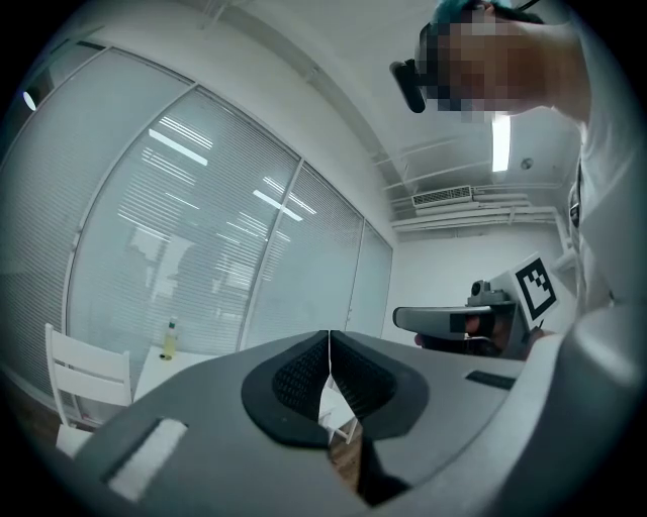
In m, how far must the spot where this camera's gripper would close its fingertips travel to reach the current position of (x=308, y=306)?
1.206

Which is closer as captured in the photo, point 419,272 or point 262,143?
point 262,143

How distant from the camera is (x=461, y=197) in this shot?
5.198 feet

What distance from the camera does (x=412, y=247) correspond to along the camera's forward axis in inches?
100.72

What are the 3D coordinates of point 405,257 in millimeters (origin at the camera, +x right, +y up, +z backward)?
(1456, -5, -2551)

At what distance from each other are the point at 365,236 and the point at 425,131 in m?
1.623

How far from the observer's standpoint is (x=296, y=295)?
3.855 feet

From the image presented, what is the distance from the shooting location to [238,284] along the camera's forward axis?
87.4cm

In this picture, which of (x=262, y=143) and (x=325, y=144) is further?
(x=325, y=144)

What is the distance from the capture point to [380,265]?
7.283 feet

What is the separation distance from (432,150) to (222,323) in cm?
304.7

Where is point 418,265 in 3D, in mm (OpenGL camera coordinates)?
(1608, -128, -2393)

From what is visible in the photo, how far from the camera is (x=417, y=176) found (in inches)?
84.06

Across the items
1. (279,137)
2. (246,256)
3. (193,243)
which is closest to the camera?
(193,243)

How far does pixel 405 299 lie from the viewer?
227.5 centimetres

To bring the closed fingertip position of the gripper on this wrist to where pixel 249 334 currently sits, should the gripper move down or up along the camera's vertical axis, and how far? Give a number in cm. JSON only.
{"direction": "down", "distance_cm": 45.8}

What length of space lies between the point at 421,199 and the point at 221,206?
2440mm

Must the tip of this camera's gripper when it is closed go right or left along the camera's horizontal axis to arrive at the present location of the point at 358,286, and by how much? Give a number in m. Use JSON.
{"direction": "right", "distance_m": 0.391}

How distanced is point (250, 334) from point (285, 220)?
0.855 meters

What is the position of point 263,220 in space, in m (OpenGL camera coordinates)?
(-0.427, 0.259, -1.004)

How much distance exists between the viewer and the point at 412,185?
224.3 cm

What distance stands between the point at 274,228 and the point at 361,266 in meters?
1.167

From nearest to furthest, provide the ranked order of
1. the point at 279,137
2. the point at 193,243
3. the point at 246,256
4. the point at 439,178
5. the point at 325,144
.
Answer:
the point at 193,243 < the point at 246,256 < the point at 279,137 < the point at 325,144 < the point at 439,178

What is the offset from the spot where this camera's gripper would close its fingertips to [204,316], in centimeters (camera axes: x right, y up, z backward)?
(-69.6, -28.6, -60.2)

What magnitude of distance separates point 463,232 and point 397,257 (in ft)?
4.292

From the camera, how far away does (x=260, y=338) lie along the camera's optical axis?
0.942m
